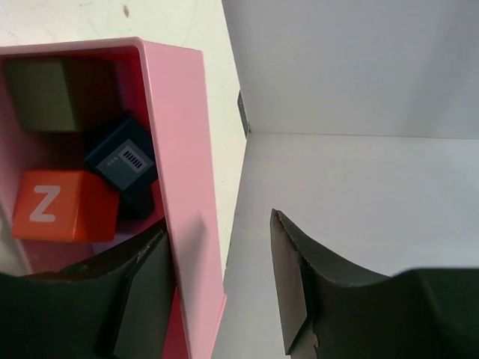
- If you index the photo as a matrix with rows counted from the top, does the green block at (60, 93) sit in an earlier row than the blue labelled block at (120, 152)? Return JSON.
- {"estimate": "yes"}
- With the camera's rightward direction counted as positive, is the sideways correction the gripper needs to line up with the blue labelled block at (120, 152) negative or positive? Return JSON.
- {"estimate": "negative"}
